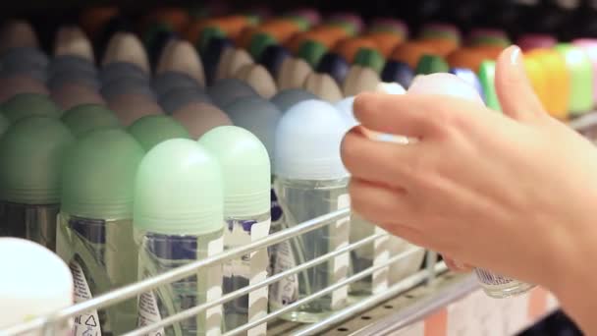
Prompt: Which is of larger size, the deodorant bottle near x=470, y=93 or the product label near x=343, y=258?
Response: Larger one: the deodorant bottle.

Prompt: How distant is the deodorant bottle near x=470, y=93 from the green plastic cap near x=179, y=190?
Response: Around 6.0 inches, point to point.

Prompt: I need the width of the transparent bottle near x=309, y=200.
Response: Looks like 1.3 inches.

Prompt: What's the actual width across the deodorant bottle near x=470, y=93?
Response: Just about 1.4 inches.

